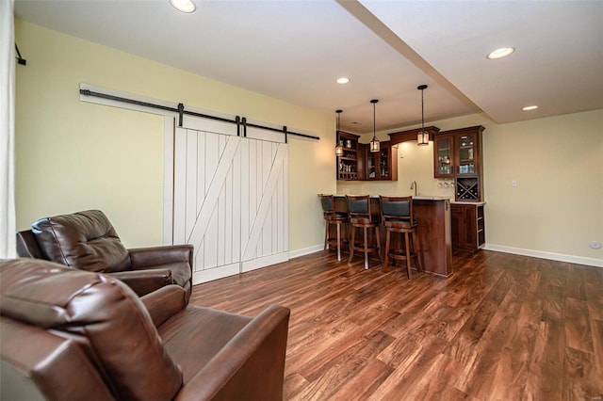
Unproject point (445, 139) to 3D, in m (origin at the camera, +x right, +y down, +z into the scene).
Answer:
(2.88, -1.22, 5.21)

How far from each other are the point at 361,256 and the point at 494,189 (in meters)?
2.84

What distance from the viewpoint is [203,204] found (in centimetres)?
334

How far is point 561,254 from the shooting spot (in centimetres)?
419

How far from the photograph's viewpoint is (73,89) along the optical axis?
2.46 metres

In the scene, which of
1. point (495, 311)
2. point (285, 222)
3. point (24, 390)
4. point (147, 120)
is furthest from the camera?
point (285, 222)

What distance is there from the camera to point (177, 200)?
3117 mm

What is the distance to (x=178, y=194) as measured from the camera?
312 cm

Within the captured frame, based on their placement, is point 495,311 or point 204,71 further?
point 204,71

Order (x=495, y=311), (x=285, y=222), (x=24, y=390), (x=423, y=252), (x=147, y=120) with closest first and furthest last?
(x=24, y=390) → (x=495, y=311) → (x=147, y=120) → (x=423, y=252) → (x=285, y=222)

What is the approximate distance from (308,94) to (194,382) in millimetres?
3804

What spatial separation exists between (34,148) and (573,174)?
6.85 meters

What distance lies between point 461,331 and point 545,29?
93.5 inches

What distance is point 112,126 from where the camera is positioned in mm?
2670

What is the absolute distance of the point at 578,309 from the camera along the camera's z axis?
2463 mm

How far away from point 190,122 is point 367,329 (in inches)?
117

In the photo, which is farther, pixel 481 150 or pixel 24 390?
pixel 481 150

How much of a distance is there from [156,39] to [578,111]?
5.83 m

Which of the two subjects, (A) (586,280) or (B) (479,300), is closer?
(B) (479,300)

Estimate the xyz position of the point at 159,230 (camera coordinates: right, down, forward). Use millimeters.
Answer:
(-1632, 342, 2998)

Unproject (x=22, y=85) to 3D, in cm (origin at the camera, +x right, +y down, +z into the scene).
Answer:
(-238, -98, 222)

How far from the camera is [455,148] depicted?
5039 mm

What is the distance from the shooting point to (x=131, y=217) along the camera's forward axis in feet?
9.18
